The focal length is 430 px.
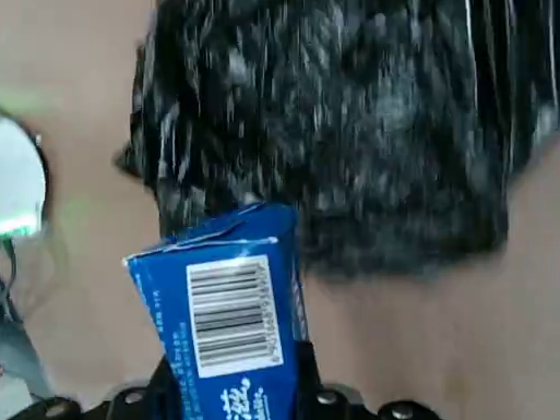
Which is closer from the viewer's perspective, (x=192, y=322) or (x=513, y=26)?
(x=192, y=322)

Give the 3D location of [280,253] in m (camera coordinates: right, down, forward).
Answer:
(0.000, 0.012, 0.116)

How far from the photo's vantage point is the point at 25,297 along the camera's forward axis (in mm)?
696

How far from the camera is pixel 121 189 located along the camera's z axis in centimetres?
52.0

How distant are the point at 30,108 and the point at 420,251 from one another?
0.521 meters

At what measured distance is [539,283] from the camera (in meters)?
0.340

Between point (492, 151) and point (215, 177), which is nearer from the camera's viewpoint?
point (492, 151)

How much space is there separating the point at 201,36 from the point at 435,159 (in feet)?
0.796

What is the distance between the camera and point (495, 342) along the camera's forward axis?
369mm

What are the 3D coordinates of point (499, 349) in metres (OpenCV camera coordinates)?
(0.191, 0.122, 0.369)

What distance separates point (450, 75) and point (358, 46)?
0.244 ft

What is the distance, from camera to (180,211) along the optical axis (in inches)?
15.82

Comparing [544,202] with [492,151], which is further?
[544,202]

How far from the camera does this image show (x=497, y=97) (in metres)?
0.282

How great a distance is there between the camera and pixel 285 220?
0.140m

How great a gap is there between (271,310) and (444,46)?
0.249m

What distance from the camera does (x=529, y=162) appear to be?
0.320 m

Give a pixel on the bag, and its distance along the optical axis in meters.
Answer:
(353, 97), 0.347 meters

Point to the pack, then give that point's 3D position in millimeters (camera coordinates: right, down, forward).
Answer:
(226,339), at (-15, 38, 121)
